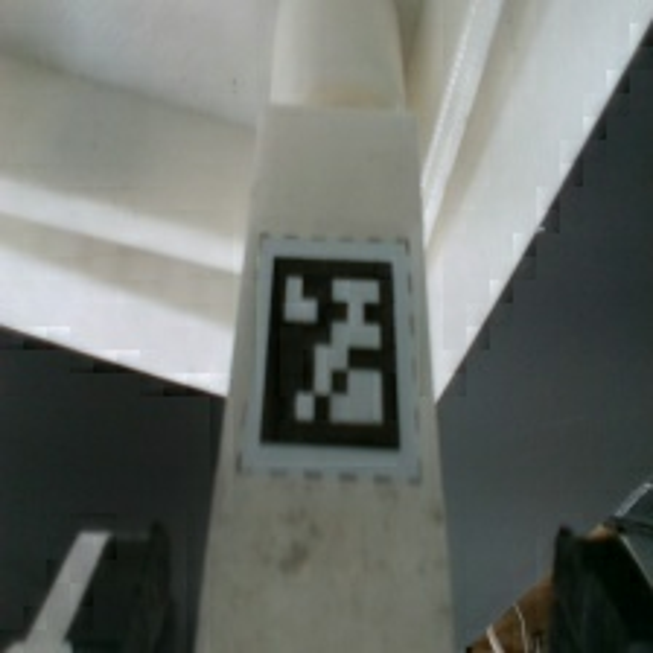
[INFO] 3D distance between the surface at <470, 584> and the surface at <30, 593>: 28.6 centimeters
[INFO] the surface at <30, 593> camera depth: 30.1 centimeters
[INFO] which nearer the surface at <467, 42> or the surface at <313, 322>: the surface at <313, 322>
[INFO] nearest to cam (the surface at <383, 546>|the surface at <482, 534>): the surface at <383, 546>
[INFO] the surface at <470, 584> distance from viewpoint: 29.6 centimeters
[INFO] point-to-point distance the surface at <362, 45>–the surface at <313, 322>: 4.8 centimeters
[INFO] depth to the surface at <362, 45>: 10.5 centimeters
